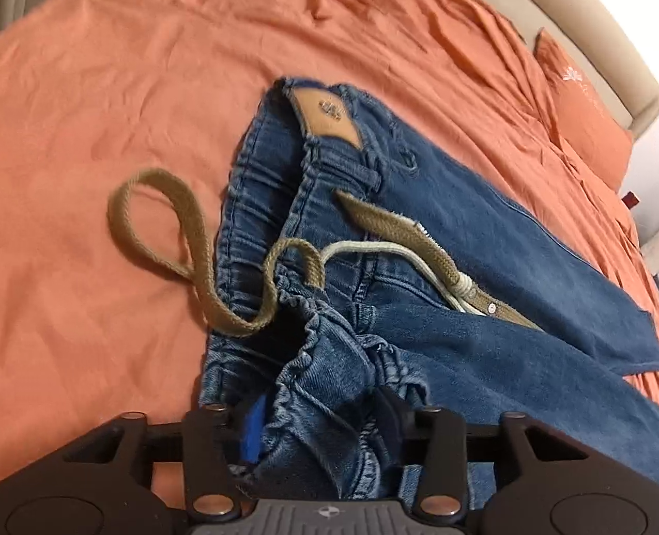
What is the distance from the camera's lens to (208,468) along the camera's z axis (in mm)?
66

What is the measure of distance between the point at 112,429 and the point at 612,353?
23.78 inches

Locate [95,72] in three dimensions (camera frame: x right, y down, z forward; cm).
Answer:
(-15.6, -13.7, 20.0)

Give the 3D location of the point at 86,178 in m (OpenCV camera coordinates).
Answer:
(-0.118, -0.046, 0.158)

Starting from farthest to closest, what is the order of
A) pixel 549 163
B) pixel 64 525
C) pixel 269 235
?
pixel 549 163 > pixel 269 235 > pixel 64 525

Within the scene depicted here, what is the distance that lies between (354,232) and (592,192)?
1.067m

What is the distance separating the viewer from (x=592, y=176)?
1.070 m

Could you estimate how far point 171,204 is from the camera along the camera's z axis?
179 millimetres

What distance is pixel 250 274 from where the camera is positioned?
181 mm

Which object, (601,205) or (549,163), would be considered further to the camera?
(601,205)

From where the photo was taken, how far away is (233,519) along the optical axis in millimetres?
53

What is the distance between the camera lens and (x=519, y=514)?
0.162 ft

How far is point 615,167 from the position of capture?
1199mm

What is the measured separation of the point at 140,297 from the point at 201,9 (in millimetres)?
360

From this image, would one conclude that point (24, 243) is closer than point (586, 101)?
Yes

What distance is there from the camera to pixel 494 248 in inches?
14.46

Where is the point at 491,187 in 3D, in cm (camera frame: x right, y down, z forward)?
(20.8, -10.6, 45.6)

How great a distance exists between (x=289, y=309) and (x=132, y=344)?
67 mm

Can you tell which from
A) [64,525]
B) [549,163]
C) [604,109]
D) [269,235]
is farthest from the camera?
[604,109]

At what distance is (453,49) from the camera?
78.1 cm

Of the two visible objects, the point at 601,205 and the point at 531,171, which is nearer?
the point at 531,171

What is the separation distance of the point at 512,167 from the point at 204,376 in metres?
0.542

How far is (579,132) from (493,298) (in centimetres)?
118.8
